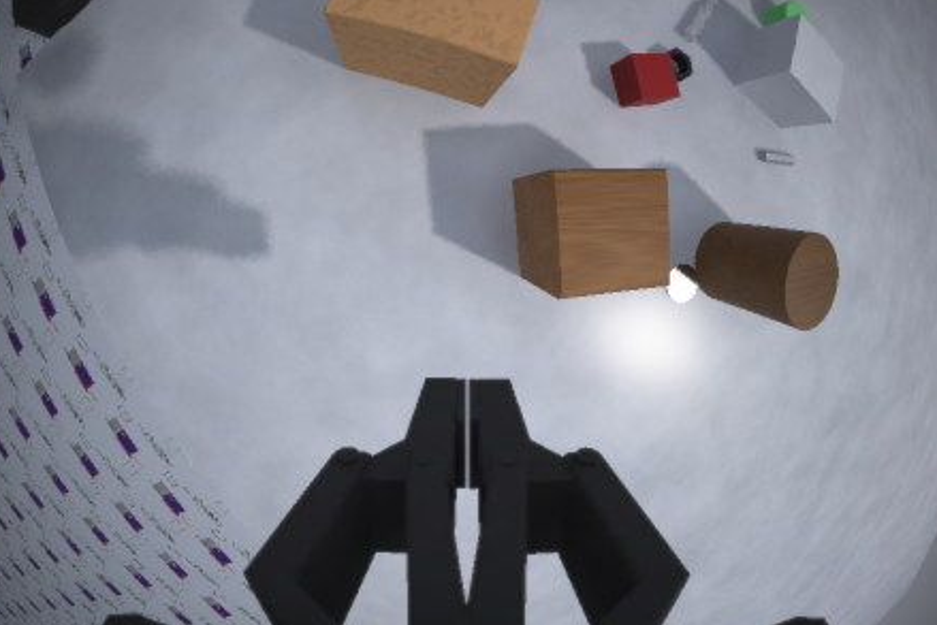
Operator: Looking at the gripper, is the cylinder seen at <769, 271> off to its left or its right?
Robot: Right, that's it.
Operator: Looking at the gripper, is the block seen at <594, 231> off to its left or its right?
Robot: Right, that's it.
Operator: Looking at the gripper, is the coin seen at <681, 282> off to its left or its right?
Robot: Right, that's it.
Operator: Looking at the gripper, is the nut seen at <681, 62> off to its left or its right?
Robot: Right, that's it.
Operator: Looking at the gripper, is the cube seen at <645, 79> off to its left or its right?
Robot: Right, that's it.
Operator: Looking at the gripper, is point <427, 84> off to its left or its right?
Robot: Left, that's it.
